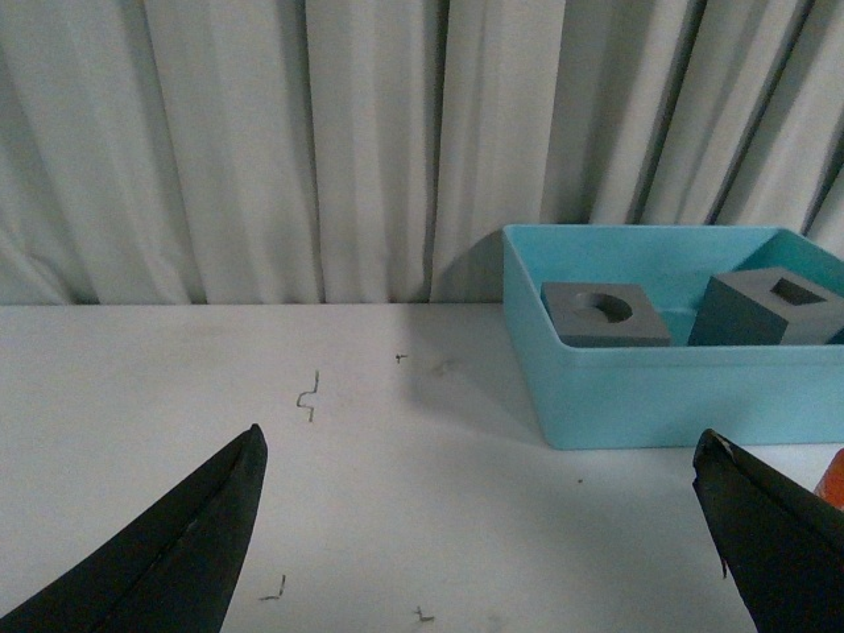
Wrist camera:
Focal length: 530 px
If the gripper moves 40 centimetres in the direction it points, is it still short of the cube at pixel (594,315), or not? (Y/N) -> N.
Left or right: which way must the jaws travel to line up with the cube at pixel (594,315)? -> Right.
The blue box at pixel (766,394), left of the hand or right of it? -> Right.
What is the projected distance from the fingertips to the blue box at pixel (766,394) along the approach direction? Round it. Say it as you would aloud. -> Twenty-four centimetres.
